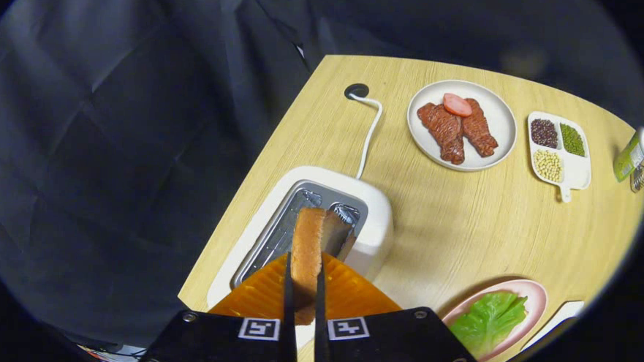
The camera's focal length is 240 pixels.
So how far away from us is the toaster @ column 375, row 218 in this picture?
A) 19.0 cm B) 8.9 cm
A) 19.0 cm

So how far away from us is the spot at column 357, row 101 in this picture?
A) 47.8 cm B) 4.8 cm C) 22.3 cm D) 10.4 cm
A) 47.8 cm

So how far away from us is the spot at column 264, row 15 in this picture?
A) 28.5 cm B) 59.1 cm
B) 59.1 cm

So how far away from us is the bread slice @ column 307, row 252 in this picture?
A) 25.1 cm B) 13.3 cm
B) 13.3 cm

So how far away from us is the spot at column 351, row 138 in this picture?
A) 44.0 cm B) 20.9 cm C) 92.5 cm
A) 44.0 cm

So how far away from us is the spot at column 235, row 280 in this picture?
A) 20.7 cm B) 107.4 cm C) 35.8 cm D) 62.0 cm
A) 20.7 cm

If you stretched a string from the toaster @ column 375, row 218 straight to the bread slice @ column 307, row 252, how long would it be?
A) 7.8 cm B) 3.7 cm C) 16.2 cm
A) 7.8 cm

